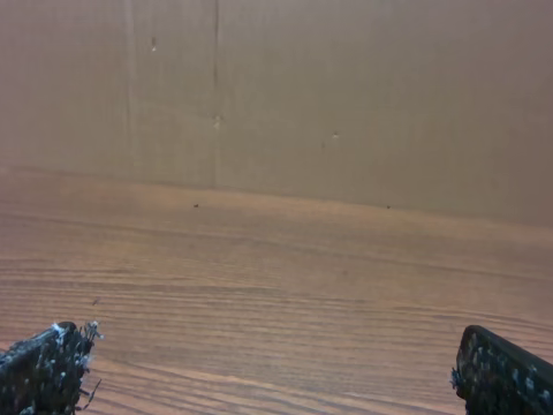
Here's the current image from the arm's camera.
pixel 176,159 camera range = 25 in
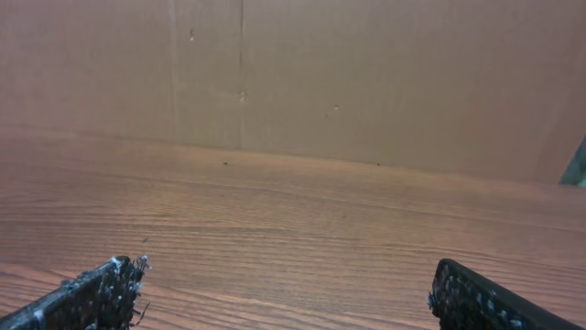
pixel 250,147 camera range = 25 in
